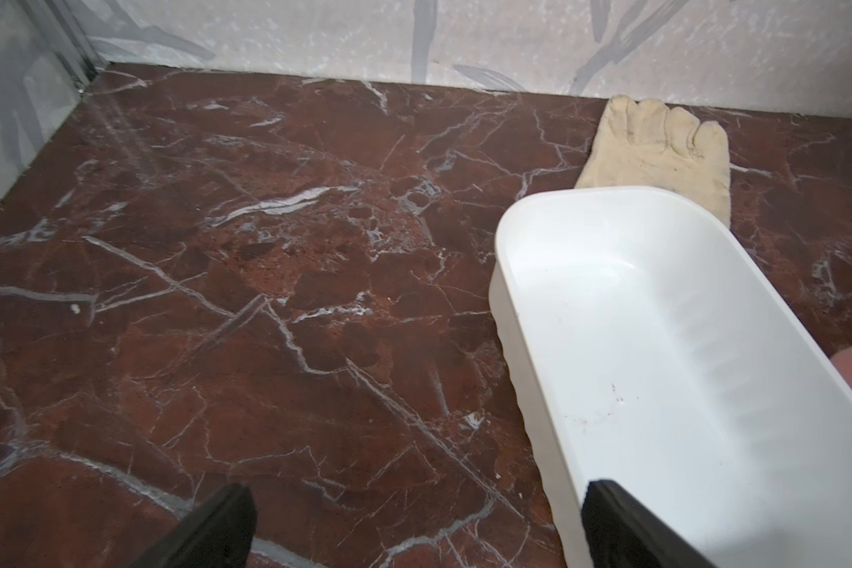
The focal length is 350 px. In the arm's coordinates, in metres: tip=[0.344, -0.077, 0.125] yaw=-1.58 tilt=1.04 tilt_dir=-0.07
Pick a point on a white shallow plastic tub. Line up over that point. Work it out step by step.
White shallow plastic tub: at (683, 393)
Going straight down, the gripper lands at: (397, 519)
Offset right in the image: about 0.193 m
Offset up in the image: about 0.069 m
Image right, in the arm's axes = (cos(yaw), sin(yaw)) = (cos(-1.58), sin(-1.58)) = (-0.009, -1.000)
Image up, in the arm's axes = (-sin(yaw), cos(yaw)) = (1.000, -0.009)
Move = offset right * image right + offset up * image up = 0.193 * (-0.009, -1.000) + 0.069 * (1.000, -0.009) = (0.067, -0.194) m
New position = tip + move = (0.344, -0.077) + (0.067, -0.194) = (0.411, -0.271) m
Length of the move = sqrt(0.067^2 + (-0.194)^2) = 0.205 m
Lined up already (within 0.02 m)? 0.205 >= 0.02, so no
